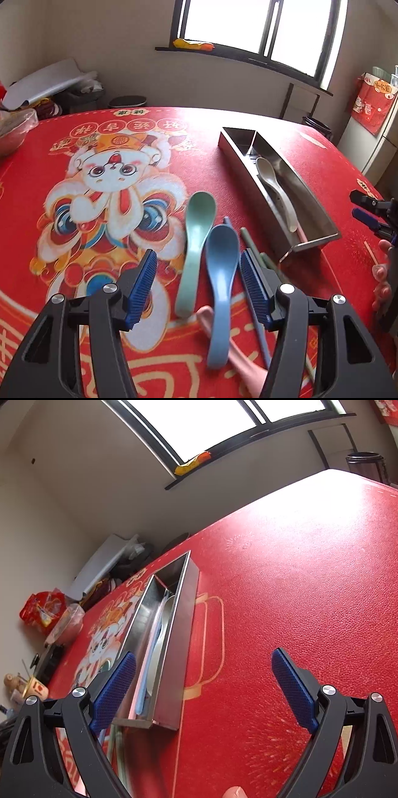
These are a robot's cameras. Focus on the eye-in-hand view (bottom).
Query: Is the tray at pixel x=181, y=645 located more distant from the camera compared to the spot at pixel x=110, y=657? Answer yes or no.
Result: no
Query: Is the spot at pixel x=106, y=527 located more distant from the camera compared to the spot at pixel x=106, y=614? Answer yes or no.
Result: yes
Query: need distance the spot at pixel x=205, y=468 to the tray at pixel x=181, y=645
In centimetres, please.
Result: 115
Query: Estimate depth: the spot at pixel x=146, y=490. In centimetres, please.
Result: 108
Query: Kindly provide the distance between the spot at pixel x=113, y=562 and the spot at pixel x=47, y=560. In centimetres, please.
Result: 50
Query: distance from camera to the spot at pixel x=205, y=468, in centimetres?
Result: 97
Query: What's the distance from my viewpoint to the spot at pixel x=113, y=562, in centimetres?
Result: 105
